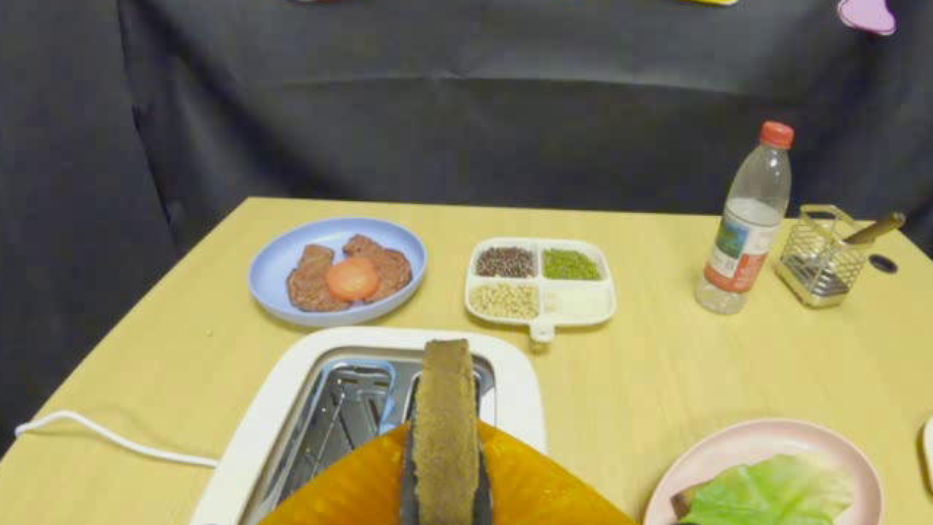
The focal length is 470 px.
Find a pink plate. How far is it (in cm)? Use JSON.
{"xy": [754, 439], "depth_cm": 27.2}
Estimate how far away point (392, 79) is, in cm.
70.8
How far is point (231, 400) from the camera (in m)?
0.337
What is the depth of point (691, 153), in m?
0.743
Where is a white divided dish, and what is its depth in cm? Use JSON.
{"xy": [572, 305], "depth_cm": 46.3}
